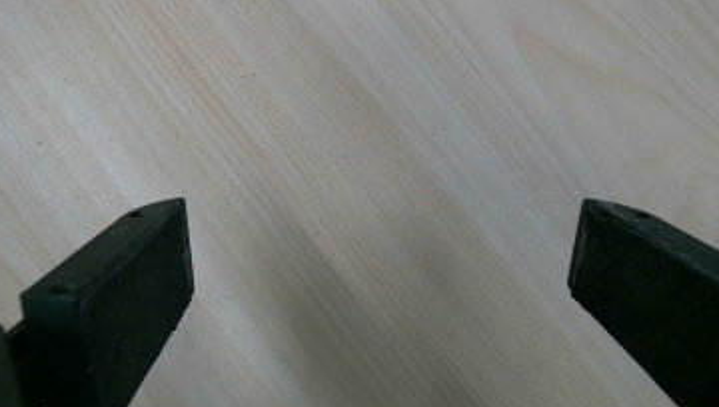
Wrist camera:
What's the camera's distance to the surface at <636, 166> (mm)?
144 millimetres

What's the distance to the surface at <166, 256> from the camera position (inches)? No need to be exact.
3 inches

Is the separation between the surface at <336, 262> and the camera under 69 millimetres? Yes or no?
no

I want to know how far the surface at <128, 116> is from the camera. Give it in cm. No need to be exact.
13 centimetres

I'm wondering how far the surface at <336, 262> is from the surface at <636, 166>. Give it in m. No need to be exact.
0.10 metres

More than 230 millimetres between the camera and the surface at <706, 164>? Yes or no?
no

